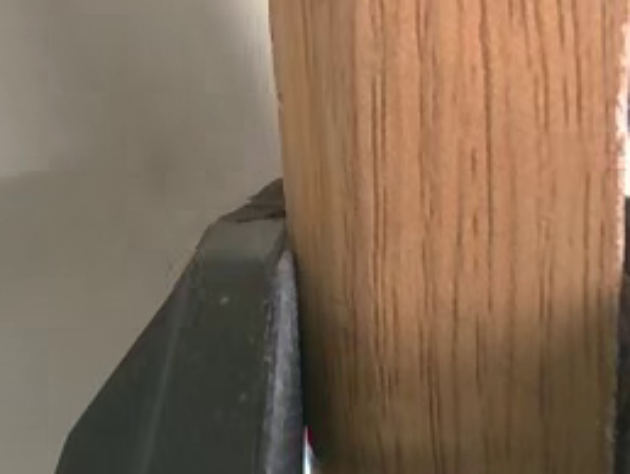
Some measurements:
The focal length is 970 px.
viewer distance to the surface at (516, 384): 3 inches.
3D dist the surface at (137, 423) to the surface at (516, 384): 1 inch.
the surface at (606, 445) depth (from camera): 3 inches.
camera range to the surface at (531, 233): 3 inches.
